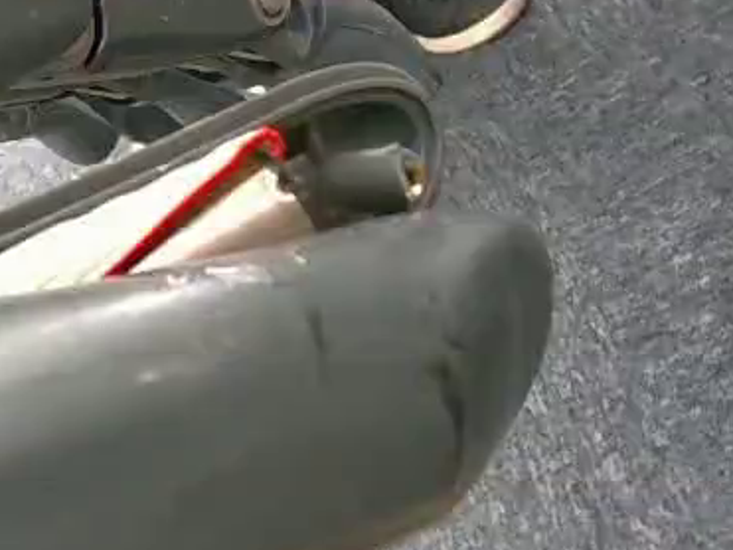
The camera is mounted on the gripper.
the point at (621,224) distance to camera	837 mm
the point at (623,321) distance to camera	778 mm
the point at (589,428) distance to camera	732 mm
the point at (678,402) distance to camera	714 mm
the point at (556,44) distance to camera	996 mm
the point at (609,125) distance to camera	907 mm
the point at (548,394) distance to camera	765 mm
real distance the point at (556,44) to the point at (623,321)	363 mm
